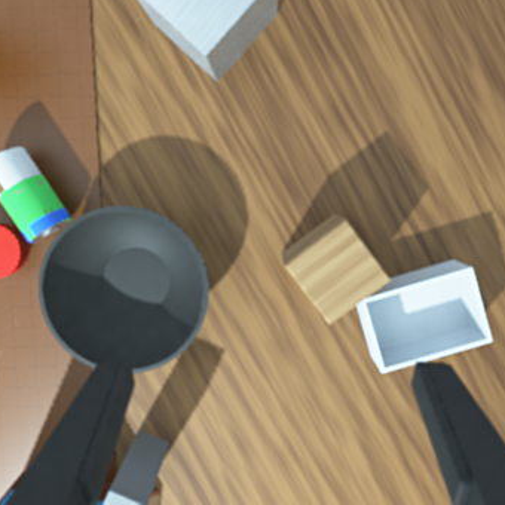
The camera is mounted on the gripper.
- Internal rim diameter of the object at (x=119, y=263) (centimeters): 11
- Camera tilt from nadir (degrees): 9
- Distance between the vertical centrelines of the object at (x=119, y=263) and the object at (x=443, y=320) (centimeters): 21
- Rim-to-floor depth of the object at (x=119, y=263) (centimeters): 3
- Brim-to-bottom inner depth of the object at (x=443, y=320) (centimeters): 3
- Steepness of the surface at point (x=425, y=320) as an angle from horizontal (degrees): 0
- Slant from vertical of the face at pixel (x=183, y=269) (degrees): 54
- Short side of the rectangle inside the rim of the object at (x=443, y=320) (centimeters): 5
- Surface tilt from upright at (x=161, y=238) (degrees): 52
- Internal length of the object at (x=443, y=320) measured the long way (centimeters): 8
